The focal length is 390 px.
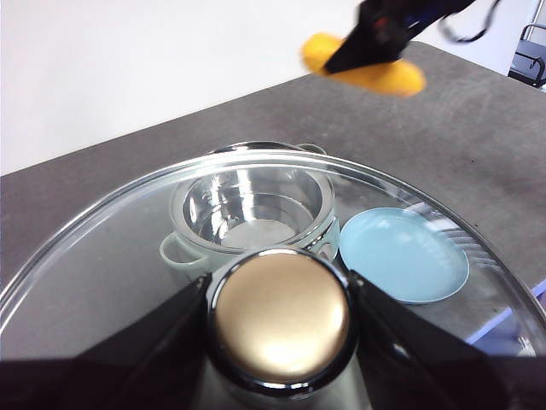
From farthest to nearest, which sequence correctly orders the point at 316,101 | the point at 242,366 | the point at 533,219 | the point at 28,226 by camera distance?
the point at 316,101 → the point at 28,226 → the point at 533,219 → the point at 242,366

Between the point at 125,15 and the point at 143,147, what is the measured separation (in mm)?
267

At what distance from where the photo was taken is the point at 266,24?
953mm

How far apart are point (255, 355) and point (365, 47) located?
1.233ft

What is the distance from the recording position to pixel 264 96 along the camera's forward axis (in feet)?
3.350

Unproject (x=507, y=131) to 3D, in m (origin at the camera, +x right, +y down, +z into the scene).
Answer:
(0.490, -0.158, 0.839)

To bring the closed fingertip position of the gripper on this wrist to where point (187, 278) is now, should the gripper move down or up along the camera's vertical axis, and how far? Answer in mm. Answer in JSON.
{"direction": "down", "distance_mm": 72}

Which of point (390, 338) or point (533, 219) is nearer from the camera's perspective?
point (390, 338)

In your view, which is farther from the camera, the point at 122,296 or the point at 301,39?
the point at 301,39

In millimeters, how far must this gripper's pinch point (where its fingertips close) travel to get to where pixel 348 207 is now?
561

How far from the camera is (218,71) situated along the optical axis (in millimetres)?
961

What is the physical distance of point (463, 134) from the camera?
84.3 cm

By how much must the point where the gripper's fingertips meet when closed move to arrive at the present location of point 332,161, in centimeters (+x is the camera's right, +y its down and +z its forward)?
(3.2, -5.3, 10.1)

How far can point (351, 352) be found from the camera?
0.098 m

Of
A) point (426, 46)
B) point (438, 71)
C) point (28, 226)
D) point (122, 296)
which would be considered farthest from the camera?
point (426, 46)

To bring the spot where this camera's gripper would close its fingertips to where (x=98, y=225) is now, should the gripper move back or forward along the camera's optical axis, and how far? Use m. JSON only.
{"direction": "forward", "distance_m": 0.067}

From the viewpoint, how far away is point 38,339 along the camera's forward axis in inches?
19.87

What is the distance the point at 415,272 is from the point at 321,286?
0.520 meters

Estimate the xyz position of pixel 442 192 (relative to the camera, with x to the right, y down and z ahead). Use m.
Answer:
(0.300, -0.024, 0.716)

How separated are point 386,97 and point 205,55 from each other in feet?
1.489

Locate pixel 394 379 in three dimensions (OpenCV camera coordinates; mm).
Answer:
(26, 39, 87)

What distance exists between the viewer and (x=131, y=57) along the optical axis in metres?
0.833

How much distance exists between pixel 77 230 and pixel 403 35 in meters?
0.348

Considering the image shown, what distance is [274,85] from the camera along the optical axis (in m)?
1.062

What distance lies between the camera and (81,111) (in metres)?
0.843

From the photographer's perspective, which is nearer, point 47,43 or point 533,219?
point 533,219

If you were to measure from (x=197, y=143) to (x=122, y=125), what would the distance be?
19.2cm
